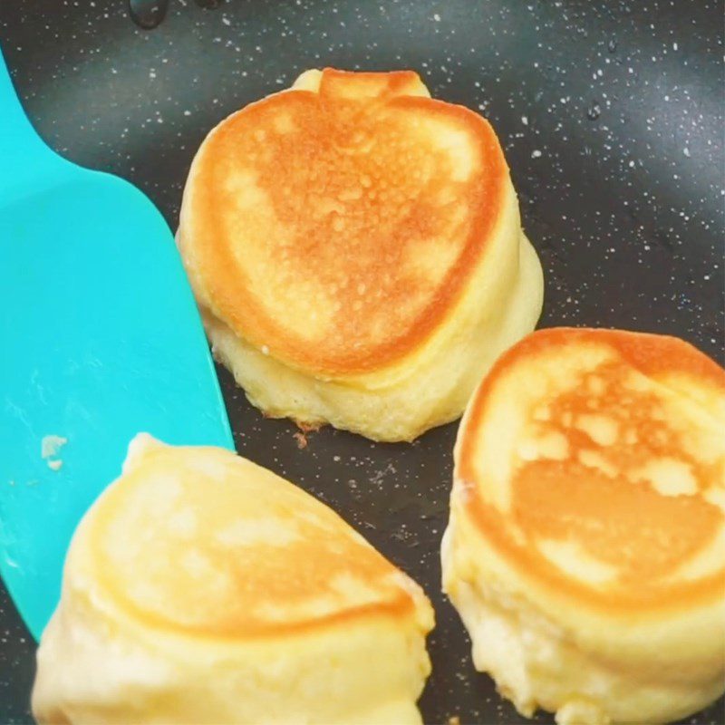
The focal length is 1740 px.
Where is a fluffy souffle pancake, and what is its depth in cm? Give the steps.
Location: (359, 254)
Opposite edges: (269, 96), (451, 420)
Apparent size = √((451 − 269)² + (420 − 96)²) = 372 px
Actual size ≈ 9.0 cm
Depth = focal length × actual size ÷ apparent size = 1740 × 9.0 ÷ 372 = 42.1 cm
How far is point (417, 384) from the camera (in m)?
0.412
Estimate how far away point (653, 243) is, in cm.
46.2
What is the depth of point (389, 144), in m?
0.435
